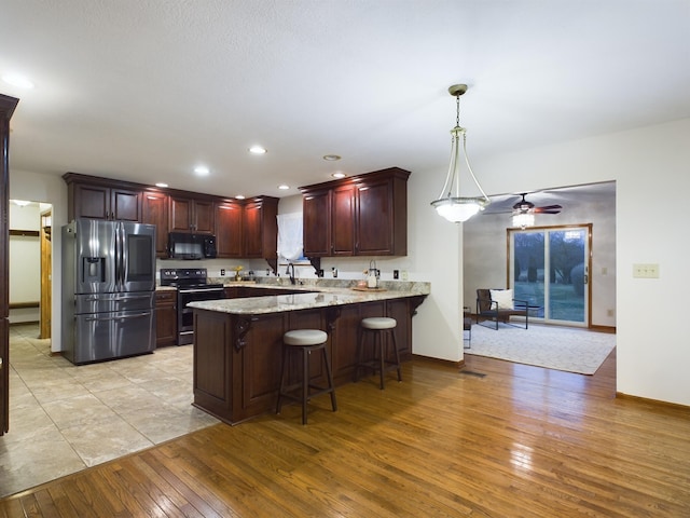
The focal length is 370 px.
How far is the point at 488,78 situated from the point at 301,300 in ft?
7.51

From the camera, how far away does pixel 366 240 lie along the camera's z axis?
4.78m

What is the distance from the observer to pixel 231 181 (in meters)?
5.27

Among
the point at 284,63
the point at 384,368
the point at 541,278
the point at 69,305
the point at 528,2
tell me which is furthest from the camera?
the point at 541,278

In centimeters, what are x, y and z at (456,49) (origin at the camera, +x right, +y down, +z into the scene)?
(61, -115, 204)

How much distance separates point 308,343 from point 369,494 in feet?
3.97

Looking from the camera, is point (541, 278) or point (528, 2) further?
point (541, 278)

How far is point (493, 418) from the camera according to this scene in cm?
297

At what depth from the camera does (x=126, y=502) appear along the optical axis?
194cm

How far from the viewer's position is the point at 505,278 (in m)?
8.09

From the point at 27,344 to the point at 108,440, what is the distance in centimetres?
431

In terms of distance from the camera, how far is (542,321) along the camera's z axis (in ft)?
25.1

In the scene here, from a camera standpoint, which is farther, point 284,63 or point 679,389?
point 679,389

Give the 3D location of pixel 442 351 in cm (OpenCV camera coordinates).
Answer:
(118, 111, 451)

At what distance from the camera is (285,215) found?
647 cm

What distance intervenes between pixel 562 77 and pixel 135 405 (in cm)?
406

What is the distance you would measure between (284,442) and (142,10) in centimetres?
260

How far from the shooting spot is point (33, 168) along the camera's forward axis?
4547mm

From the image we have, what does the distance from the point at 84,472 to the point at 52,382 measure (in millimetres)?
2173

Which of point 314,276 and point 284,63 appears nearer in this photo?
point 284,63

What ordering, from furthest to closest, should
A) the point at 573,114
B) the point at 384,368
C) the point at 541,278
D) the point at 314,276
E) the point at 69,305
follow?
the point at 541,278 → the point at 314,276 → the point at 69,305 → the point at 384,368 → the point at 573,114

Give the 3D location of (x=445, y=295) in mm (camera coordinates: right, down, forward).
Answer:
(1206, 432, 4469)

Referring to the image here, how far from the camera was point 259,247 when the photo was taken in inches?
253
